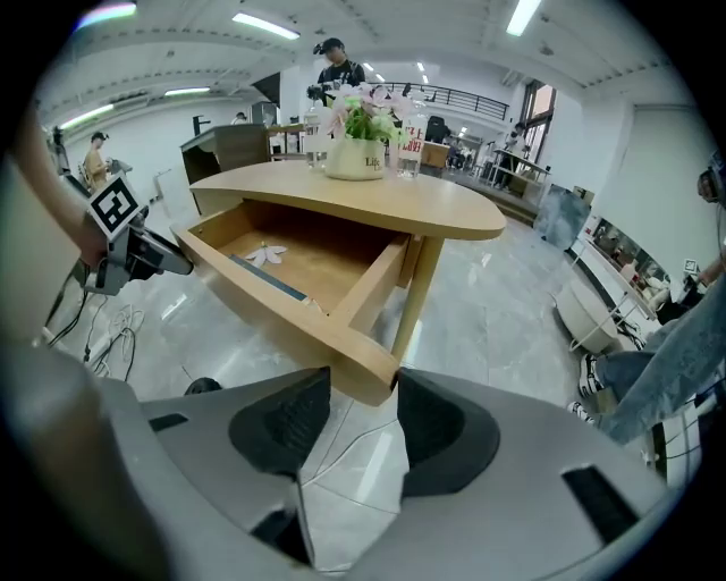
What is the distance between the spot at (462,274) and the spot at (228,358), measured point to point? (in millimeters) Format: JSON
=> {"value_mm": 1121}
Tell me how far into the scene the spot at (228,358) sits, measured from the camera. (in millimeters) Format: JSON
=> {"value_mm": 452}
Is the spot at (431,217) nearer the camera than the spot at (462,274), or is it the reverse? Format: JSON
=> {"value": "spot at (431,217)"}
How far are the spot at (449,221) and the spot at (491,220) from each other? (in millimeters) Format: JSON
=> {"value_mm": 102}
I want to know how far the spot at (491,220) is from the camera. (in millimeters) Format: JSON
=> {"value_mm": 209}
